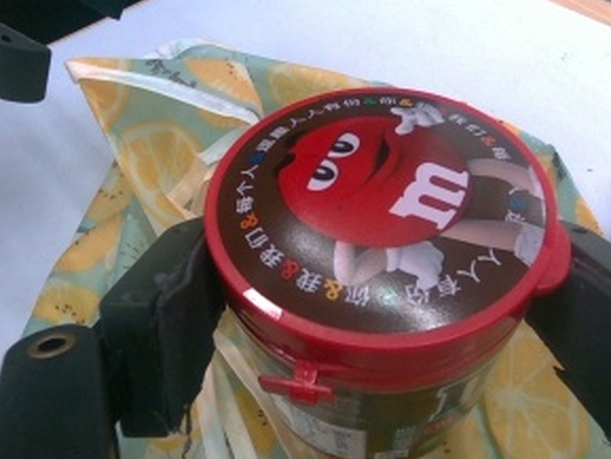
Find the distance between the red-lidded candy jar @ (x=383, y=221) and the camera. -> Approx. 7.8 centimetres
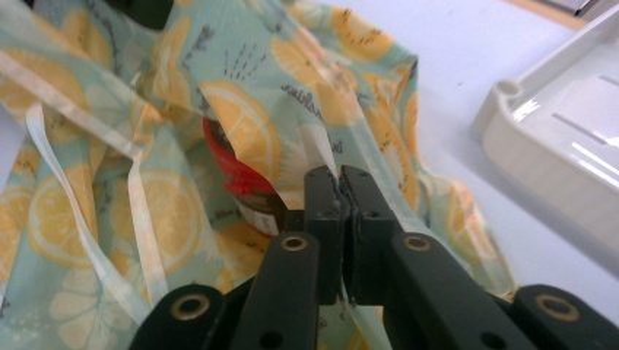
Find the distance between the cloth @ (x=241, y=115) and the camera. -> Approx. 12.1 centimetres
